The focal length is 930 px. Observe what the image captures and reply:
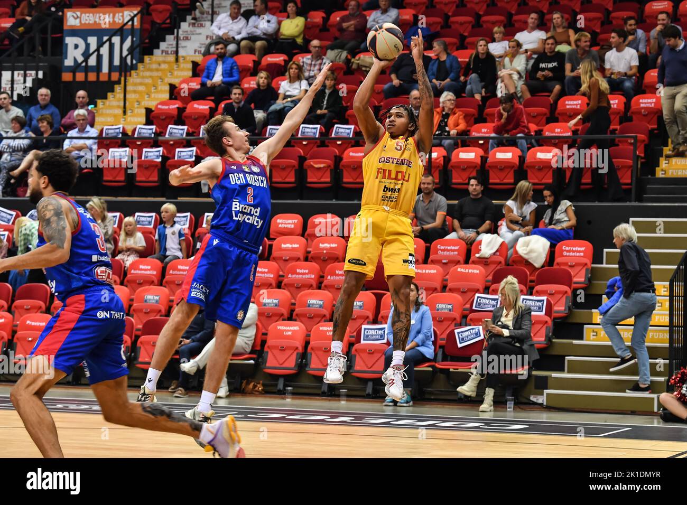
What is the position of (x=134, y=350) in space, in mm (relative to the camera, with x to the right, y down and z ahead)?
(-3074, 1442, 13656)

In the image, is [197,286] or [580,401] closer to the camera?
[197,286]

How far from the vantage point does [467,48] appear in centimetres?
1814

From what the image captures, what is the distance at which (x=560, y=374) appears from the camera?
1185 centimetres

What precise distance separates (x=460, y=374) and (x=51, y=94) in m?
12.0

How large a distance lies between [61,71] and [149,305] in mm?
9446

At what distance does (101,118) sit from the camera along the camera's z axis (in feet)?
65.5

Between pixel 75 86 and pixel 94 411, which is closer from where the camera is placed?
pixel 94 411

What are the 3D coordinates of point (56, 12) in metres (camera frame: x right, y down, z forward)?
(-6.92, -5.79, 22.38)

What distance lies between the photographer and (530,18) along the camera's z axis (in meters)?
17.1

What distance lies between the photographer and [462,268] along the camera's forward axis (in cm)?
1302

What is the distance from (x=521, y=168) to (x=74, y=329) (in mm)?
10324

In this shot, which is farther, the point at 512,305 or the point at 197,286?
the point at 512,305

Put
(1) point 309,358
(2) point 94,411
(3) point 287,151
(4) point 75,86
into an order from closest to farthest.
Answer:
(2) point 94,411 < (1) point 309,358 < (3) point 287,151 < (4) point 75,86

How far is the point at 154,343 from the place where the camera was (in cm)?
1276

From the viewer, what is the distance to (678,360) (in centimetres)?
1131

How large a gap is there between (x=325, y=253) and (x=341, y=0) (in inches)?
363

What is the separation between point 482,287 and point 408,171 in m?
5.18

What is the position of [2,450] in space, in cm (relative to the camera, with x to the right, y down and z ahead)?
(-246, 143, 669)

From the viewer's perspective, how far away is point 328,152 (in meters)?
15.7

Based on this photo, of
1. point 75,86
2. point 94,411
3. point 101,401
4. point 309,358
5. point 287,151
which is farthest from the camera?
point 75,86

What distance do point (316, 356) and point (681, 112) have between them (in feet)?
22.5

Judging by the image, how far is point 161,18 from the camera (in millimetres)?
22016
